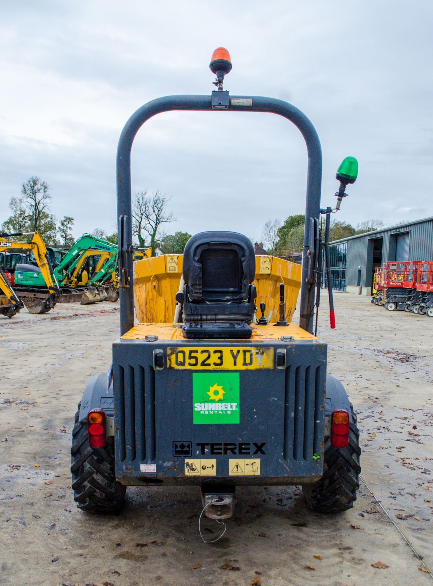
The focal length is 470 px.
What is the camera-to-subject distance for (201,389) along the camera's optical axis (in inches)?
111

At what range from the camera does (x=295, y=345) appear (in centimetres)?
285

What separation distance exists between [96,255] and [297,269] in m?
24.4

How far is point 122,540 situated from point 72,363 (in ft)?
20.5

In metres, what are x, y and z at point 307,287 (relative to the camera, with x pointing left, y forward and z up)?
(-0.71, 3.66, 0.05)

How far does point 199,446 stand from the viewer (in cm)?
286

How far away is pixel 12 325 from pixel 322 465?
46.8ft

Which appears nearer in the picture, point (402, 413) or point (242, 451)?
point (242, 451)

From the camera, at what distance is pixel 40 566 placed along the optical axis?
9.57ft

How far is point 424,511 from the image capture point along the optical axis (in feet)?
12.2

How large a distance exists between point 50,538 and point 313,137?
11.6 feet

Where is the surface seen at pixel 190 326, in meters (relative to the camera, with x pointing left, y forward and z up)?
(0.17, 3.06, -0.22)

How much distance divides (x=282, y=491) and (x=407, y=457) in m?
1.58

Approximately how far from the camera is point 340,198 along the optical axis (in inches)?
132

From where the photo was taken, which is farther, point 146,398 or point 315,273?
point 315,273

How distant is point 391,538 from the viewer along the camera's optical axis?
3.29 metres

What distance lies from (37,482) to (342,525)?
2588 millimetres

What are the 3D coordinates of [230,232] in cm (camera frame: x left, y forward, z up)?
(-10, 326, 42)

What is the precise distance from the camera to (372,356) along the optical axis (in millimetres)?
10383

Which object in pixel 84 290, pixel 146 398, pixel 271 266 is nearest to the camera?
pixel 146 398

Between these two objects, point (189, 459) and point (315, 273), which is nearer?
point (189, 459)

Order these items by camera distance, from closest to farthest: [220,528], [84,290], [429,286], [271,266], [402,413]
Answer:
[220,528] < [271,266] < [402,413] < [429,286] < [84,290]

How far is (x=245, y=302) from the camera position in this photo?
3232 mm
